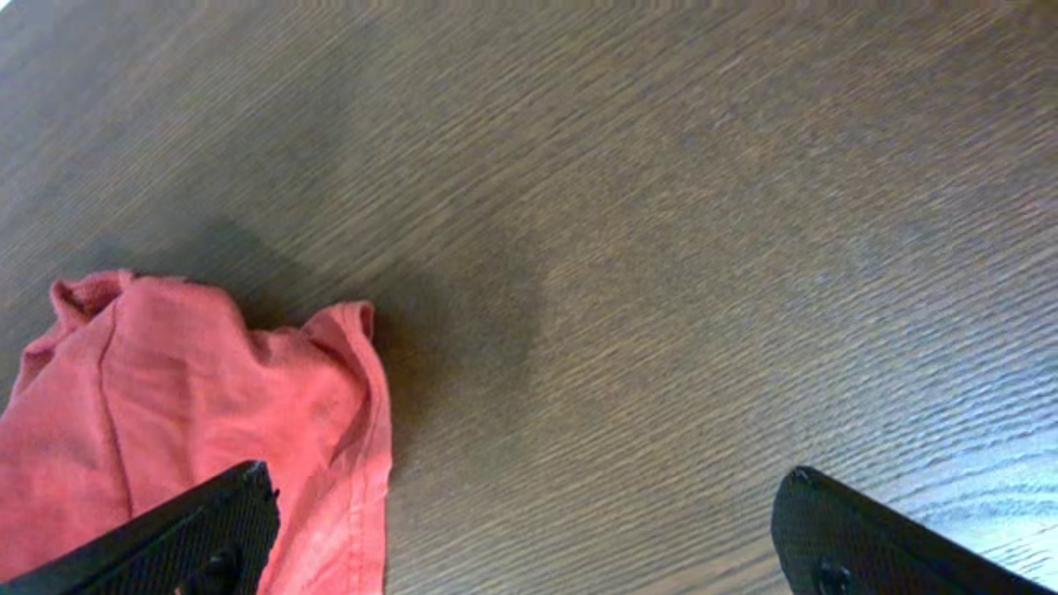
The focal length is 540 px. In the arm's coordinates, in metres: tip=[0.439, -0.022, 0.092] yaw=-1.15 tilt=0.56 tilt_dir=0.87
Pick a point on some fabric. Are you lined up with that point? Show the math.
Fabric: pixel (162, 394)
Where the gripper would land: (599, 413)
Gap right in the picture ≈ -0.170 m
Gap up in the picture ≈ 0.004 m
Picture right, in the arm's axes = (cos(yaw), sin(yaw)) = (cos(-1.15), sin(-1.15)) = (0.408, -0.913)
Picture up, in the arm's axes = (-sin(yaw), cos(yaw)) = (0.913, 0.408)
Move = gap right * picture right + gap up * picture up = -0.170 * (0.408, -0.913) + 0.004 * (0.913, 0.408) = (-0.066, 0.157) m
New position = tip + move = (0.439, -0.022) + (-0.066, 0.157) = (0.373, 0.135) m
Length of the move = sqrt((-0.066)^2 + 0.157^2) = 0.170 m
Lined up (within 0.02 m)? 0.170 >= 0.02, so no
